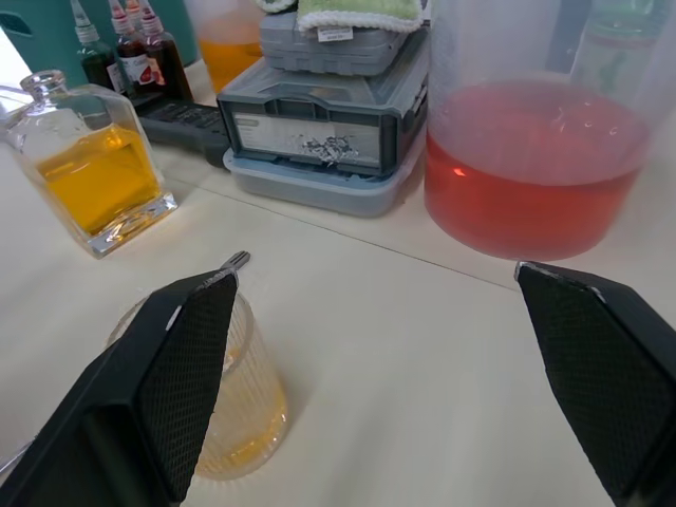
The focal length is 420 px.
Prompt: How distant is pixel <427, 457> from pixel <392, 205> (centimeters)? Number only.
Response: 21.7

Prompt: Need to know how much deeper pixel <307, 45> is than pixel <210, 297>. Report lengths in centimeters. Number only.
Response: 27.0

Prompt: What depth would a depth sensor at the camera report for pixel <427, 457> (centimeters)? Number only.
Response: 22.7

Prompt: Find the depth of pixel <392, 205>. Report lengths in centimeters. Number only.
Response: 37.9

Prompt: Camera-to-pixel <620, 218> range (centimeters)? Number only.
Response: 33.9

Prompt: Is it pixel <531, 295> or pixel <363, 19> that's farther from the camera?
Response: pixel <363, 19>

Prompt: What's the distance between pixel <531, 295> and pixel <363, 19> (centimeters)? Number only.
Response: 29.6

